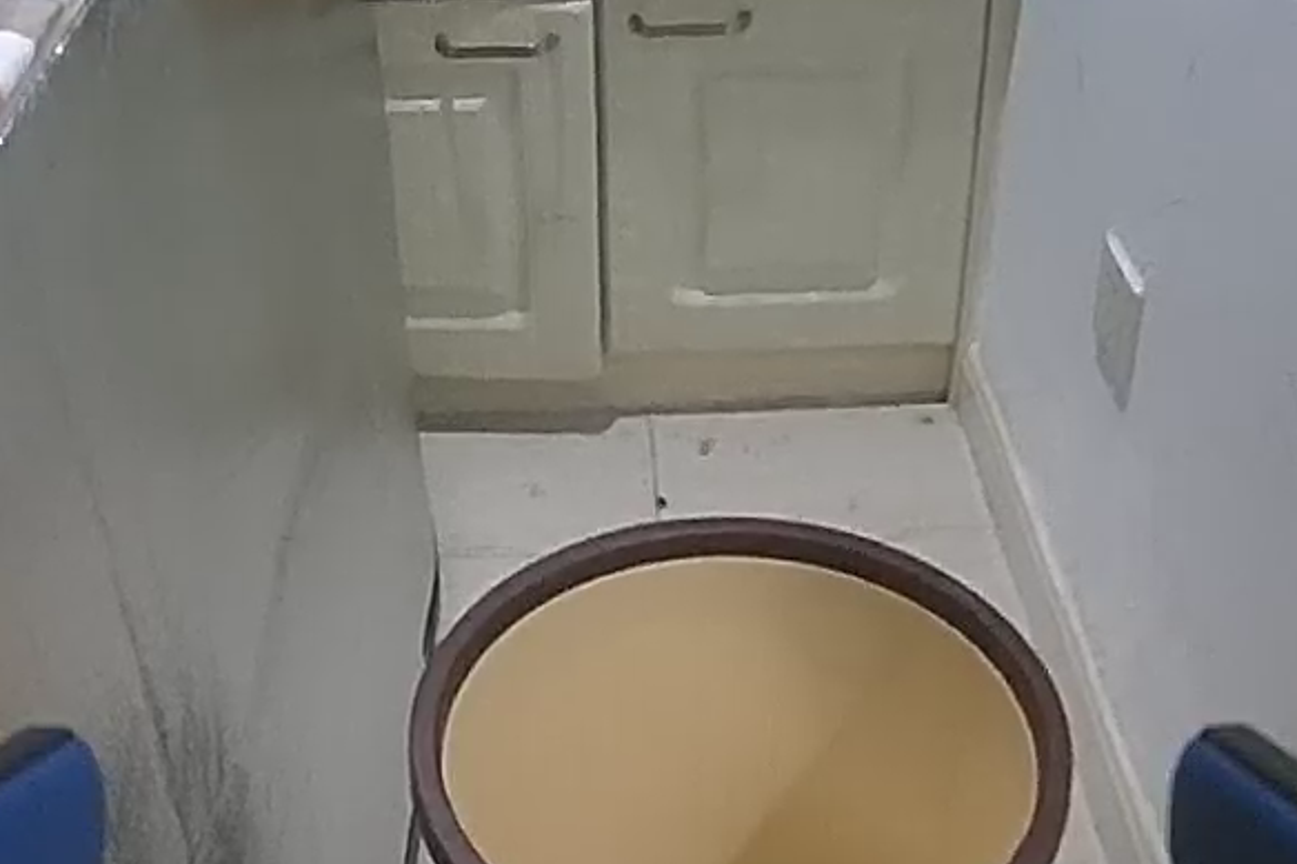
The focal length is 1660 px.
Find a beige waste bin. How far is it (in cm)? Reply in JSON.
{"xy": [740, 822], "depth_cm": 78.7}
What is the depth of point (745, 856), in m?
0.798
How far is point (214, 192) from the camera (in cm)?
76.3
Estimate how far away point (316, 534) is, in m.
0.976
